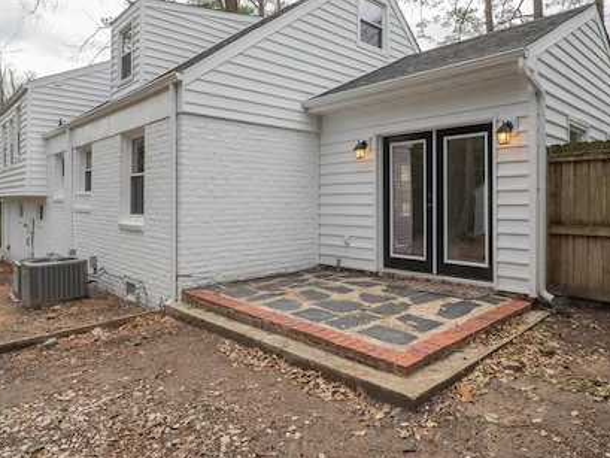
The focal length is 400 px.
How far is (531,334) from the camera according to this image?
413 centimetres

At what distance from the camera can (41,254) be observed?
11639mm

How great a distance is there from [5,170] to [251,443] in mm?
14102

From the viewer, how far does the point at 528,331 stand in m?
4.17

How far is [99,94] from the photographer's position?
483 inches

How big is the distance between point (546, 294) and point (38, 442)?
5.06 metres

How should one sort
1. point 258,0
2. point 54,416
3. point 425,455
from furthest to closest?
point 258,0 → point 54,416 → point 425,455

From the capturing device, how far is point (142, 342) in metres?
4.85

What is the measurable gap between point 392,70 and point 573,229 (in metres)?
4.18

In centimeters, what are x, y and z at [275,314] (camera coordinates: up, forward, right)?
(-92, 460, -31)

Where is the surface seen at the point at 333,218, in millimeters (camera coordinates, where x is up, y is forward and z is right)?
(211, 7133, 531)

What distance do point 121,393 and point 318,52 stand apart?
6.13m

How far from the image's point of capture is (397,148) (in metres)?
6.17

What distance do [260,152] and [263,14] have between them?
8.87 m

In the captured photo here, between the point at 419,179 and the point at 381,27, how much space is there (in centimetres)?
466

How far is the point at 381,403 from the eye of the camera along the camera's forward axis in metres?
3.04

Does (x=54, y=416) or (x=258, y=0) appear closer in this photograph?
(x=54, y=416)

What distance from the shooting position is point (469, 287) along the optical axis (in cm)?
537

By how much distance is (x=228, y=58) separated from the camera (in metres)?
5.98

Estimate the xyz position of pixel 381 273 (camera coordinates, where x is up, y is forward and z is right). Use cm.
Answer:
(-69, 644, 124)

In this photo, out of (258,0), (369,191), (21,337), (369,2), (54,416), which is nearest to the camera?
(54,416)

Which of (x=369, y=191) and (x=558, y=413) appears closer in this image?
(x=558, y=413)

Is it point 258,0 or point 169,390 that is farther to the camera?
point 258,0
